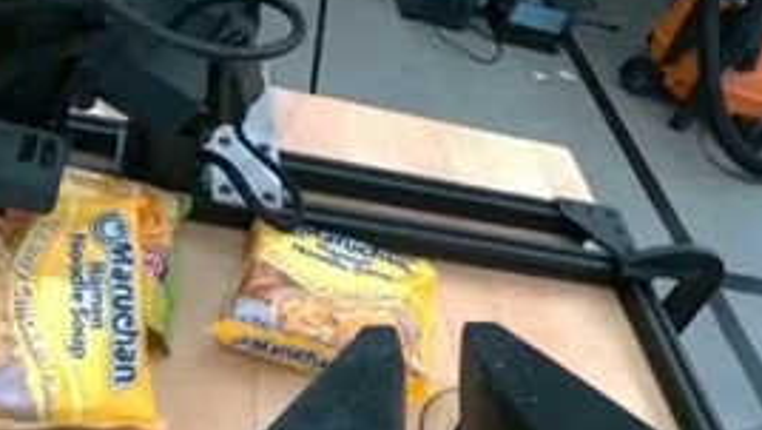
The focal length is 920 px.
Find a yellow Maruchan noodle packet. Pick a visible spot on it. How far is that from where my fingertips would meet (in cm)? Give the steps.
Where the fingertips would meet: at (424, 360), depth ≈ 10.9 cm
Yellow Maruchan noodle packet: at (328, 286), depth ≈ 56.7 cm
Ahead = object depth − fingertip depth = 56.7 − 10.9 = 45.8 cm
Right of the fingertips ≈ -1.5 cm
Down from the fingertips ≈ 3.3 cm
Straight-line distance = √(ahead² + right² + down²) = √(45.8² + (-1.5)² + 3.3²) = 45.9 cm
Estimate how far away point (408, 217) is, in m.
0.69
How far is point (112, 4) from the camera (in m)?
0.40
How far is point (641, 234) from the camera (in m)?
2.42
